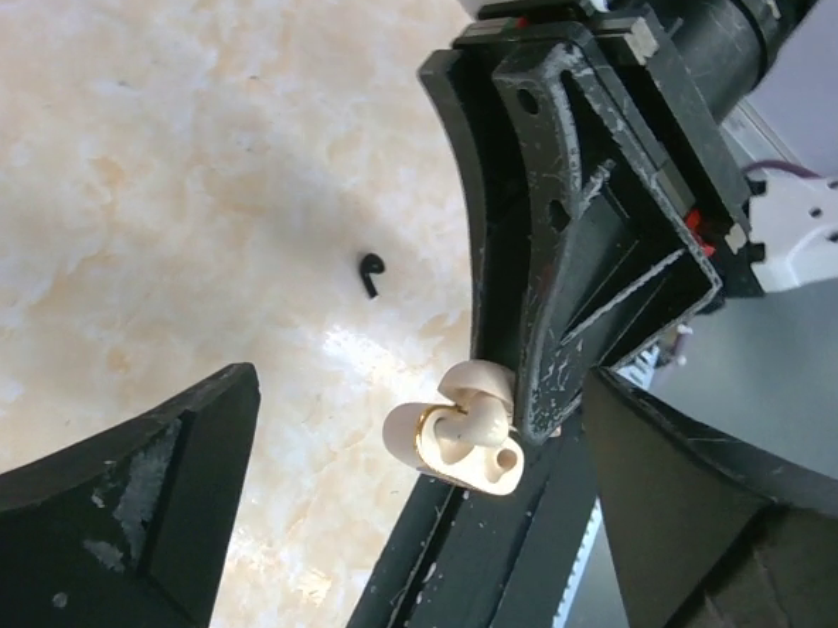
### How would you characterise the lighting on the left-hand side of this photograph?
Bright, with some glare

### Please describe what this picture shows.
A black robotic gripper holds an open white earbud case with gold trim beside a pale marbled surface on which a small black earbud lies.

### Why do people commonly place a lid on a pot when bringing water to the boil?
A lid retains heat, so the water boils more quickly.

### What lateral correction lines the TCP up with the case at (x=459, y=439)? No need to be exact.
15 millimeters right

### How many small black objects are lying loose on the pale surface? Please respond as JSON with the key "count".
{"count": 1}

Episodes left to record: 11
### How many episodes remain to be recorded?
11 episodes

